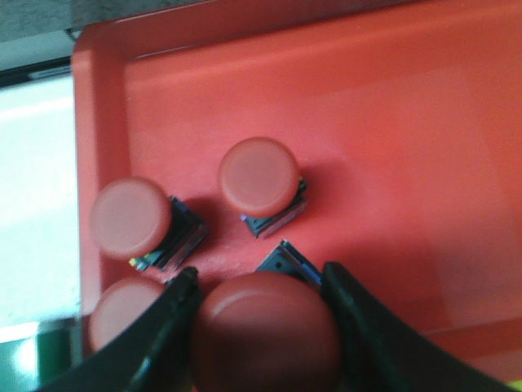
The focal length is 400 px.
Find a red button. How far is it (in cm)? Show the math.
Pixel: (258, 169)
Opposite edges: (241, 141), (276, 212)
Apparent size = √((276 − 241)² + (212 − 141)²) = 79 px
True size ≈ 3.8 cm
Depth = focal length × true size ÷ apparent size = 400 × 3.8 ÷ 79 = 19.2 cm
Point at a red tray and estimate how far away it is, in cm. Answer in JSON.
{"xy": [392, 102], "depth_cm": 26.8}
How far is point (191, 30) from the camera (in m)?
0.276
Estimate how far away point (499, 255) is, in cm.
23.6
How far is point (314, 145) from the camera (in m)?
0.265
